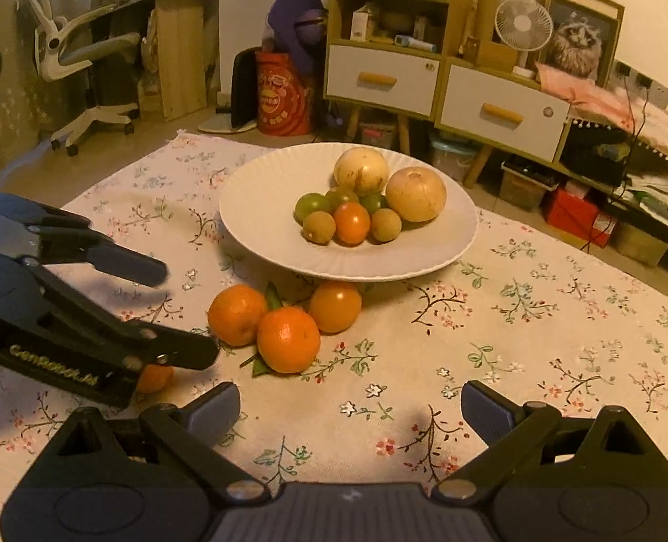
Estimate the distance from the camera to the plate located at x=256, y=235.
Approx. 254 millimeters.
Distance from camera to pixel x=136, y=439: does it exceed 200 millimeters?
Nope.
